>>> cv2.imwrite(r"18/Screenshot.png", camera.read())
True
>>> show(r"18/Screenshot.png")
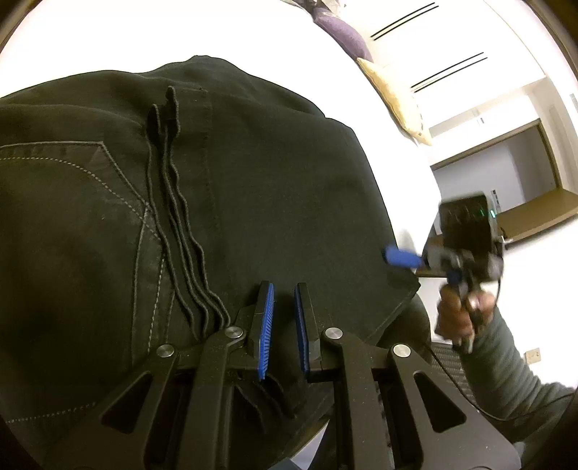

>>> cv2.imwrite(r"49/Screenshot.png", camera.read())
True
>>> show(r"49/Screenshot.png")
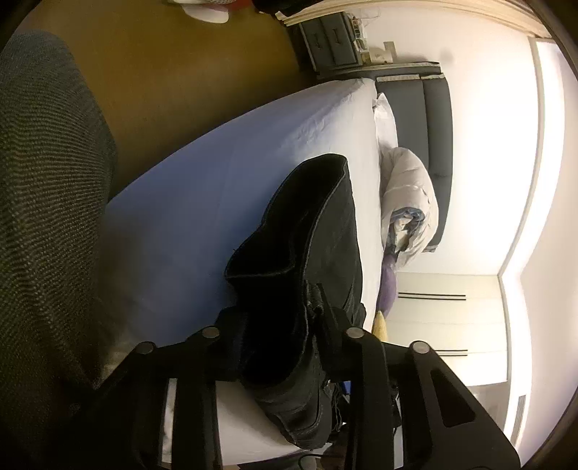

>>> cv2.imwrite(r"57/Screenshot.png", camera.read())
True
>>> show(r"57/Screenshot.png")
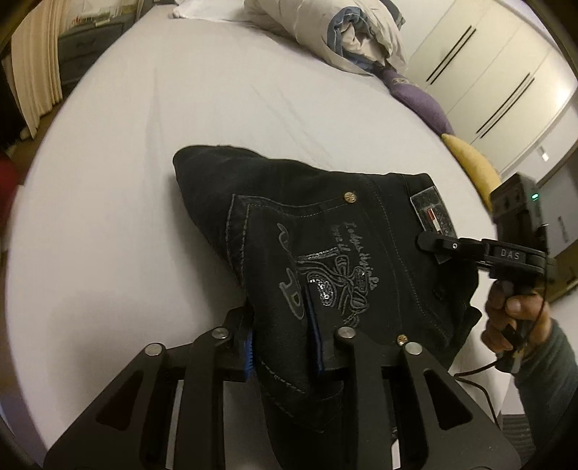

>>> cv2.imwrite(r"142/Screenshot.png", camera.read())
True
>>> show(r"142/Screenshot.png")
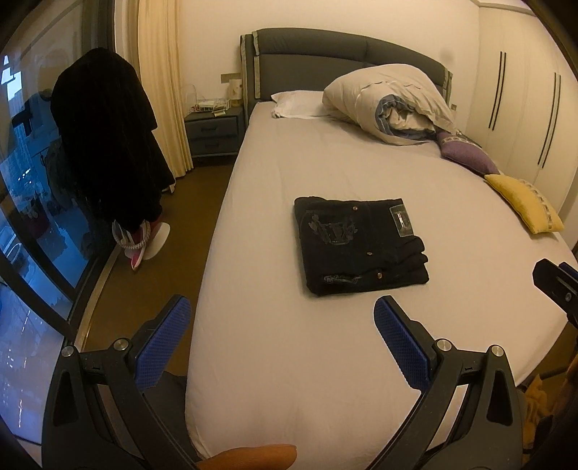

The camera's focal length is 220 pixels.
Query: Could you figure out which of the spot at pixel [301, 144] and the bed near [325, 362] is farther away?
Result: the spot at pixel [301, 144]
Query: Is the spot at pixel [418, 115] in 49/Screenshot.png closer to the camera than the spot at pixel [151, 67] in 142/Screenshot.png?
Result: no
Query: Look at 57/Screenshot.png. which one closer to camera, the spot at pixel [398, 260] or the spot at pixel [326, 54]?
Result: the spot at pixel [398, 260]
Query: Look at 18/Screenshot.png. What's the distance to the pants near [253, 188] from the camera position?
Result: 150 mm
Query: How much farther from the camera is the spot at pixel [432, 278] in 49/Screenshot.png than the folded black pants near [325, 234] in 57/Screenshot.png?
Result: 2709 mm
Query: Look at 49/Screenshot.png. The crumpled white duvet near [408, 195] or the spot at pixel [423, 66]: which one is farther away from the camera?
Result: the spot at pixel [423, 66]
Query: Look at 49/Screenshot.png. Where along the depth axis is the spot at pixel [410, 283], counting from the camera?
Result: 2932 mm
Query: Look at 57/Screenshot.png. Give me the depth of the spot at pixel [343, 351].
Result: 68 mm
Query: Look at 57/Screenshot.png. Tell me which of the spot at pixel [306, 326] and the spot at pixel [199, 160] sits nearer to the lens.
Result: the spot at pixel [306, 326]
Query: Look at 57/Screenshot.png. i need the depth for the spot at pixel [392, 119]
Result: 519 mm
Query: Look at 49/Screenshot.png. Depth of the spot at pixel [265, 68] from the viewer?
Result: 1078 mm
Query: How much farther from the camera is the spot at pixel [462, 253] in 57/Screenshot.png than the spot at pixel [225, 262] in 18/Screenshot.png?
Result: 43 mm
